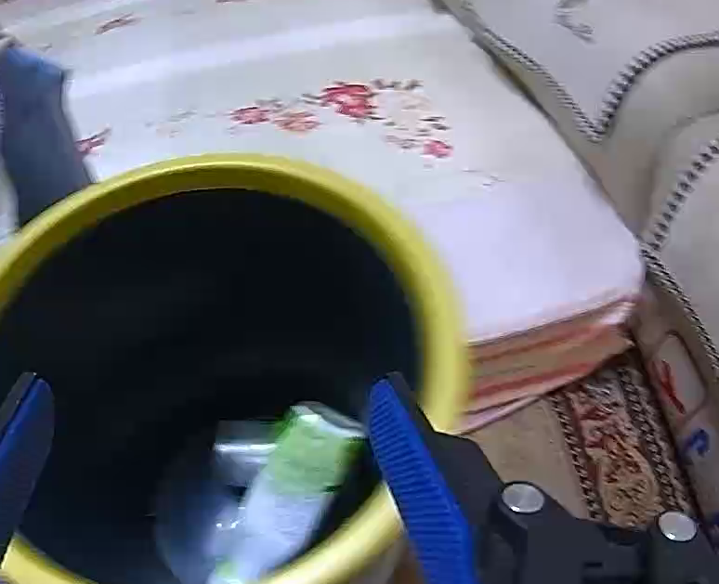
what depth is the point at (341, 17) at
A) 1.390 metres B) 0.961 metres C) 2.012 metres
A
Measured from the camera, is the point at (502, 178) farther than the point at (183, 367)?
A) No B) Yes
B
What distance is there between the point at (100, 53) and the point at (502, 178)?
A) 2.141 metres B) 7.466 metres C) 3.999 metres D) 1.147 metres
D
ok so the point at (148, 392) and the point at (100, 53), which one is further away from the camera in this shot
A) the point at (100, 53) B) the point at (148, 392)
A
